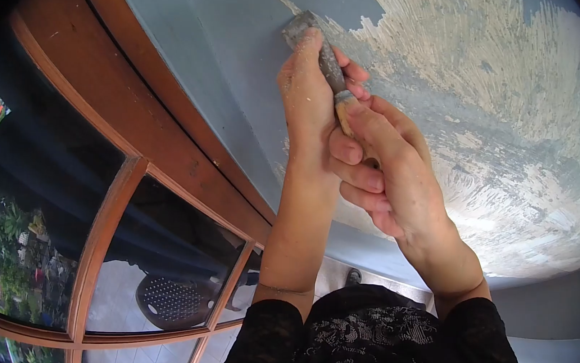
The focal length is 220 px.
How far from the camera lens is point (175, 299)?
3.496 ft

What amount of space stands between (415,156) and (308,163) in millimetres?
88

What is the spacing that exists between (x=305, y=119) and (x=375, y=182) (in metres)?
0.07

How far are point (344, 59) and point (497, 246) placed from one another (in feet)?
1.71

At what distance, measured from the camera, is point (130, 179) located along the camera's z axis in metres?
0.21

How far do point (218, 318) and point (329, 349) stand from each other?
396mm

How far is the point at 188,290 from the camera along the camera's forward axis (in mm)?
1199

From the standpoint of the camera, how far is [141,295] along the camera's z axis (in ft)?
3.03

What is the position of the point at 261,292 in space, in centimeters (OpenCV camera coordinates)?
(-3.9, 14.6, 26.4)

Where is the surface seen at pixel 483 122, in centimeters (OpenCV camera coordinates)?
(19.9, -6.6, 15.7)

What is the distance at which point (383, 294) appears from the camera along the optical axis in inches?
14.54

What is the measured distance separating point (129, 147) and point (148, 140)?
26 mm

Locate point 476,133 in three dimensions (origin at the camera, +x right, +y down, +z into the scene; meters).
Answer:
(0.203, -0.057, 0.173)

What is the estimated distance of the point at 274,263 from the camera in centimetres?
24.8

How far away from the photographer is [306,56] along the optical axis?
0.15 m

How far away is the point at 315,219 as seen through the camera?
216 millimetres

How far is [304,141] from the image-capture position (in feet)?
0.57
